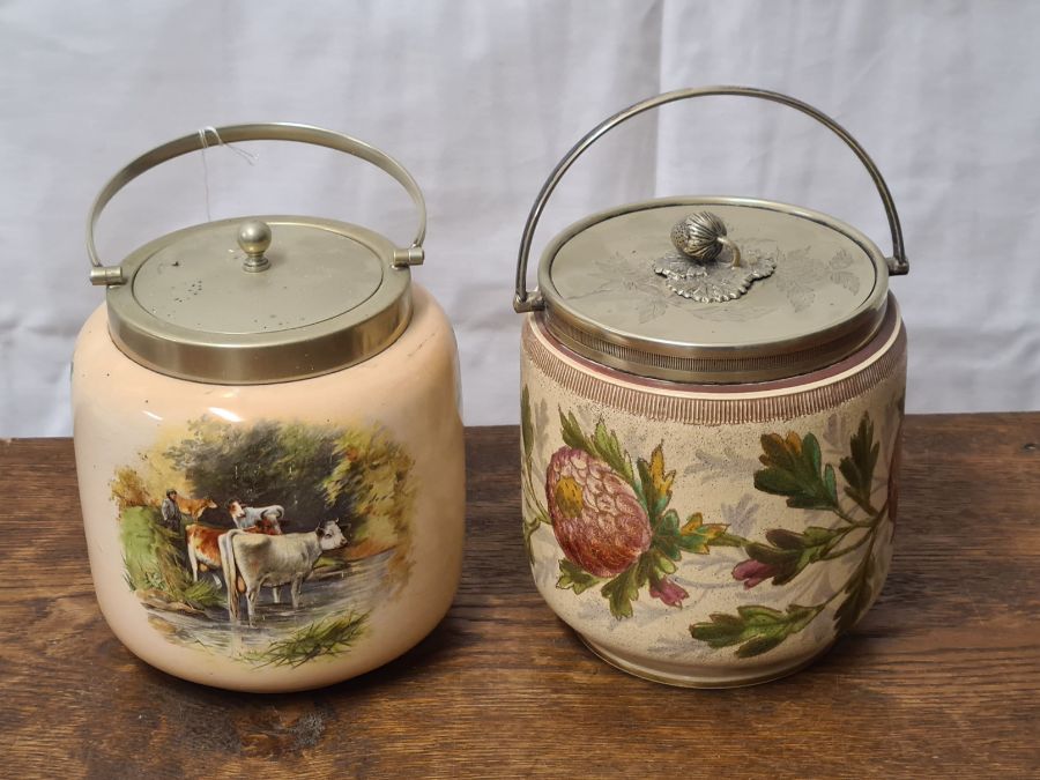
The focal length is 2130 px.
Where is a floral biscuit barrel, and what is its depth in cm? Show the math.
Location: (708, 425)
Endpoints: (708, 684), (713, 88)
Size in the image = sqrt((713 - 708)^2 + (684 - 88)^2) = 596 px
True size ≈ 22.2 cm
Distance from the camera = focal length * true size / size in the image = 2130 * 22.2 / 596 = 79.3 cm
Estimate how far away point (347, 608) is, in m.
0.81
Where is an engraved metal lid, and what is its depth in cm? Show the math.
Location: (712, 277)
Endpoints: (518, 274), (906, 270)
Size in the image = sqrt((906 - 518)^2 + (274 - 270)^2) = 388 px
True size ≈ 14.6 cm
Distance from the camera = focal length * true size / size in the image = 2130 * 14.6 / 388 = 80.1 cm
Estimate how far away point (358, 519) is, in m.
0.79
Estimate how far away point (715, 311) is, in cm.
78.0
